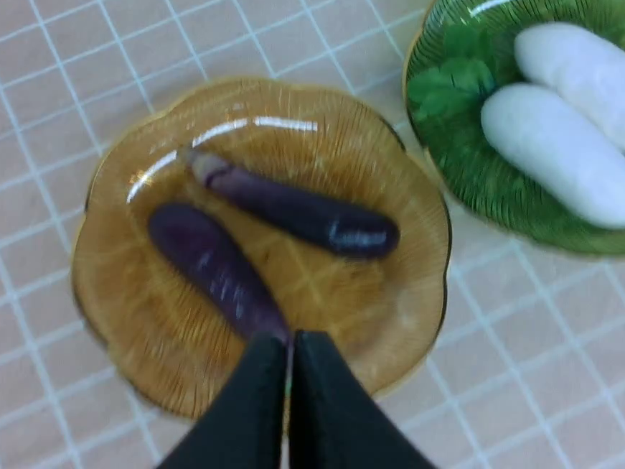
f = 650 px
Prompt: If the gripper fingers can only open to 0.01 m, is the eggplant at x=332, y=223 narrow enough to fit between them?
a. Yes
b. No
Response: b

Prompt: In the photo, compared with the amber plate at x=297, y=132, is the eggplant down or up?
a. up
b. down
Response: b

